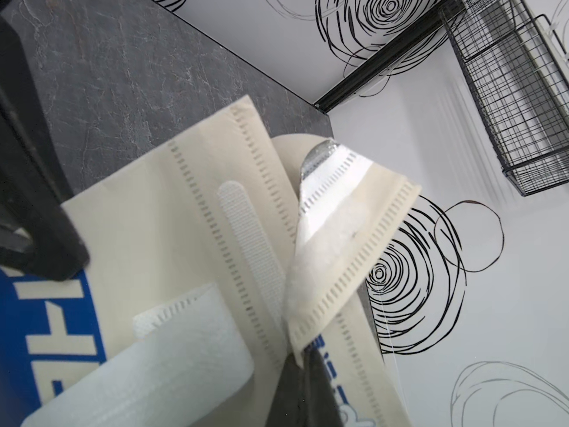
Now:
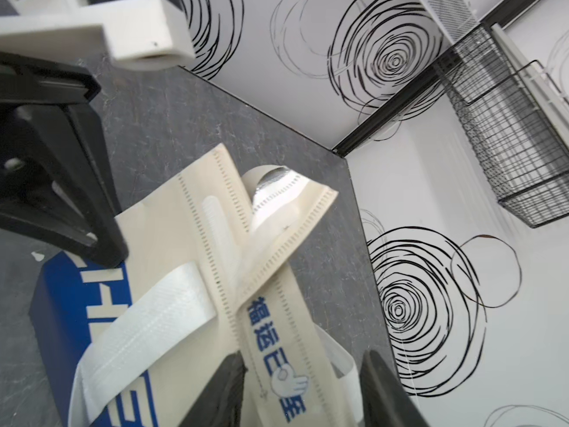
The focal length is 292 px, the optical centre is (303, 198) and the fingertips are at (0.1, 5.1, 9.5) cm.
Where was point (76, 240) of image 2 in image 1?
out of view
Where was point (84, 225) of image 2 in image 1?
[8, 218]
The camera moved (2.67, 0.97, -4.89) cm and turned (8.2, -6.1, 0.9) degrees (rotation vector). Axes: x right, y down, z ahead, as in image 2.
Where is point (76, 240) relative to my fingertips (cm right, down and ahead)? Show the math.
Match in image 1: out of view, so can't triangulate
Depth: about 15.3 cm
Right of the camera: about -11.9 cm
Down from the camera: about 2.0 cm
Offset = (right, down, depth) - fingertips = (-11.9, 2.0, 15.3) - (0.1, 5.1, 9.5) = (-12.0, -3.1, 5.8) cm
Is that point where the fingertips would close? no
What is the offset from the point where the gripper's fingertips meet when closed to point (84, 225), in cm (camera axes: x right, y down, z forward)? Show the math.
Match in image 1: (8, 218)
Lens distortion: small
Without the rotation = (8, 218) rotated by (-8.2, 6.1, -0.9) degrees = (61, 261)
Disparity in y = 261 - 225 = 36 px
Pixels from centre = 261 - 198 = 63 px
Depth = (focal length * move down - pixels from centre * move ahead) / disparity = (292 * 0.97 - 63 * (-4.89)) / 36 = (283.24 - (-308.07)) / 36 = 591.31 / 36 = 16.4 cm
Right of the camera = (x - centre x) * depth / focal length = (84 - 303) * 16.4 / 292 = -12.3 cm
Down from the camera = (y - centre y) * depth / focal length = (225 - 198) * 16.4 / 292 = 1.5 cm
Offset = (right, down, depth) - fingertips = (-12.3, 1.5, 16.4) - (0.1, 5.1, 9.5) = (-12.4, -3.6, 6.9) cm
Is that point where the fingertips would close? no
